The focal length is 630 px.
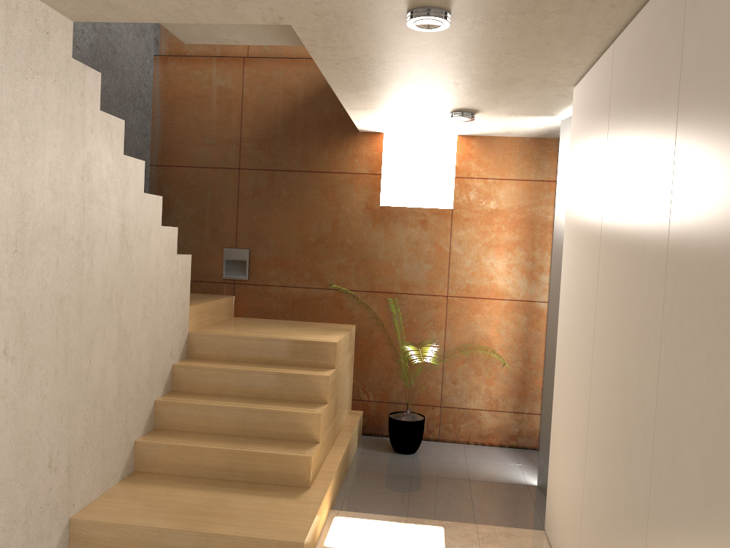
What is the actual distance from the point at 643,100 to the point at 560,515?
6.77 feet

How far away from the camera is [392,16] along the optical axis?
257 cm

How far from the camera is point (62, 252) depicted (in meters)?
2.86

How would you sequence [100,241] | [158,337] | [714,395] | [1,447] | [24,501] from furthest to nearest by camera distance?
[158,337] → [100,241] → [24,501] → [1,447] → [714,395]

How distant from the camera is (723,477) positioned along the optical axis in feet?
4.88

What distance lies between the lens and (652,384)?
1.99 meters

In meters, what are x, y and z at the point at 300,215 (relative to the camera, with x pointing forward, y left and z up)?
(5.30, 0.54, 0.49)

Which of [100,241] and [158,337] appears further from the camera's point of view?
[158,337]

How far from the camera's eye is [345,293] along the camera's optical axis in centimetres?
496

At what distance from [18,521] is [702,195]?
2.84 m

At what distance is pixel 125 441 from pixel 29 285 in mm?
1288

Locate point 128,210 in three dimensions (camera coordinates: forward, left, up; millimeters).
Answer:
(3455, 1292, 345)

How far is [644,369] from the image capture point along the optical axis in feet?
6.84

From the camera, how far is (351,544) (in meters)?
3.30

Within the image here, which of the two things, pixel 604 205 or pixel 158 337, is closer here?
pixel 604 205

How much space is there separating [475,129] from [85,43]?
2863 mm

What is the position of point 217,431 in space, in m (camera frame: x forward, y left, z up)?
(3.89, 0.91, -0.97)

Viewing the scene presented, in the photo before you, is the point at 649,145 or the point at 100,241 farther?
the point at 100,241

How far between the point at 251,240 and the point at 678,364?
4049mm

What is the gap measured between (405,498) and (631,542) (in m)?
2.08

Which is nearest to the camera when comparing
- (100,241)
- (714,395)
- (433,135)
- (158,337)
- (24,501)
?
(714,395)

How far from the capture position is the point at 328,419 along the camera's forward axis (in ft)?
13.4

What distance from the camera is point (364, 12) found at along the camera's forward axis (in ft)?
8.36
